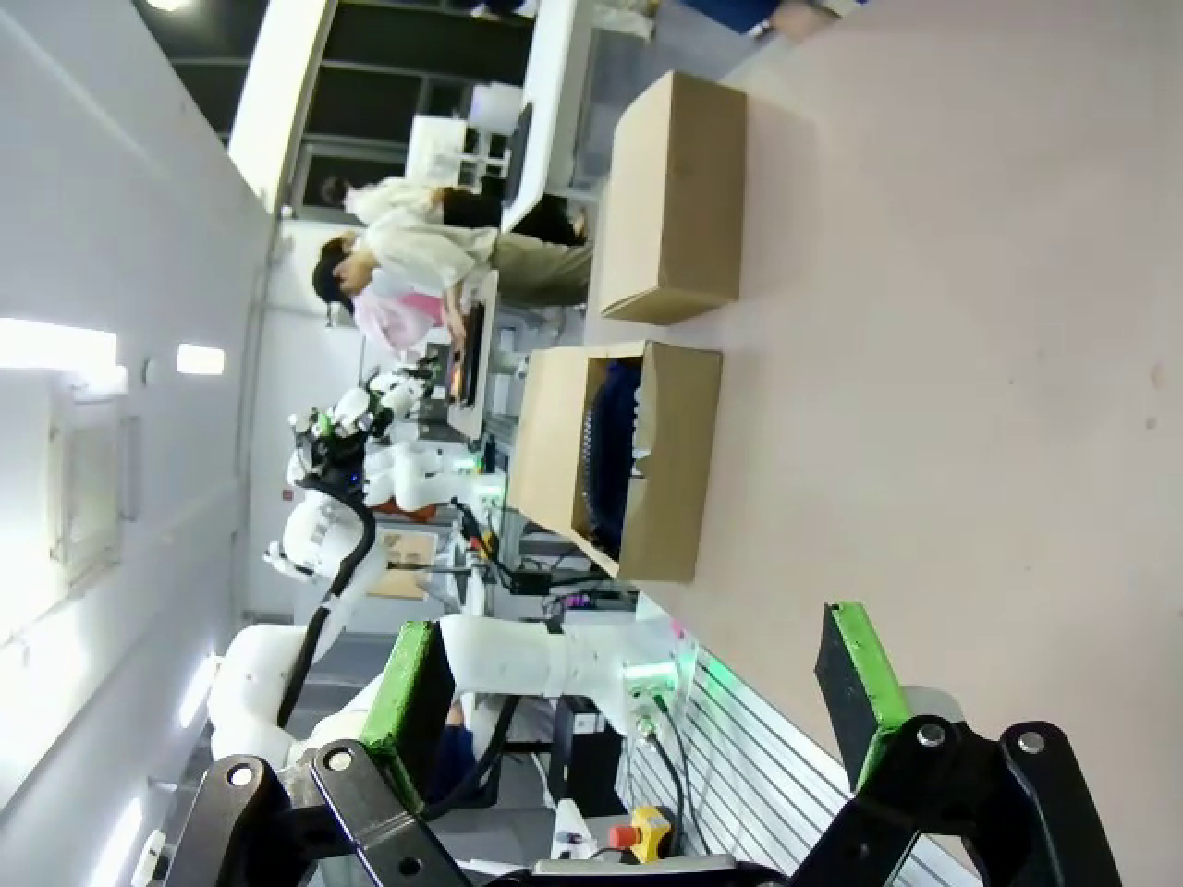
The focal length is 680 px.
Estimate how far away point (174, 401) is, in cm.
338.1
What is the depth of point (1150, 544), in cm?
23.4
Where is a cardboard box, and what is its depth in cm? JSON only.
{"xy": [679, 377], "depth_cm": 65.8}
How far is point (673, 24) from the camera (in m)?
2.93
